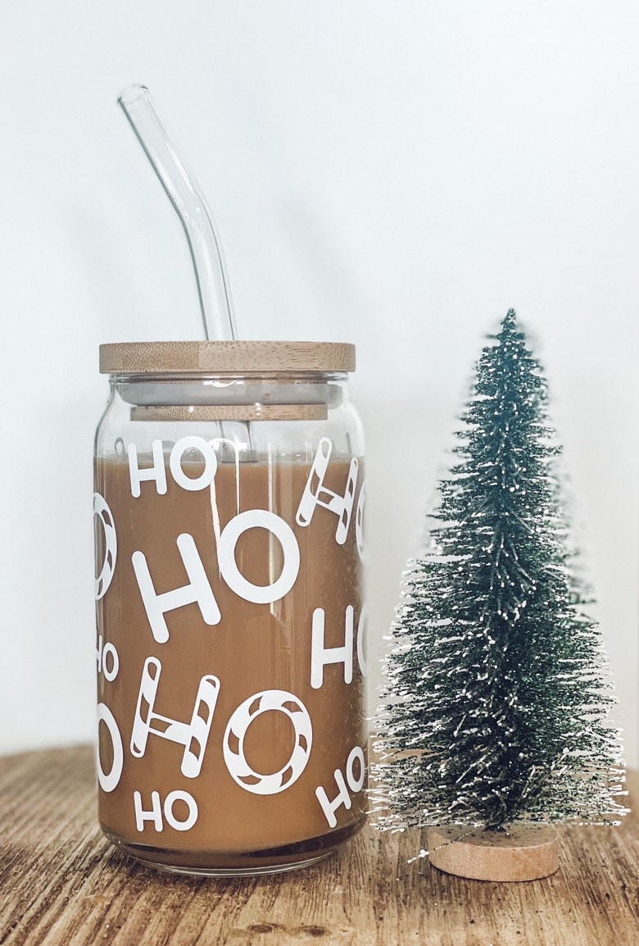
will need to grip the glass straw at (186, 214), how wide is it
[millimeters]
9mm
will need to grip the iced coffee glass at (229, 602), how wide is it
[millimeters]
71mm
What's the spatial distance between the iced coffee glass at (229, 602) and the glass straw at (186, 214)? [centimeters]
11.3cm
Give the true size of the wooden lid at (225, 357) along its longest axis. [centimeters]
6.7cm
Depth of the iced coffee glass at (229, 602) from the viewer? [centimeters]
41.6cm
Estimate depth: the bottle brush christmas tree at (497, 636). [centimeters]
42.6cm
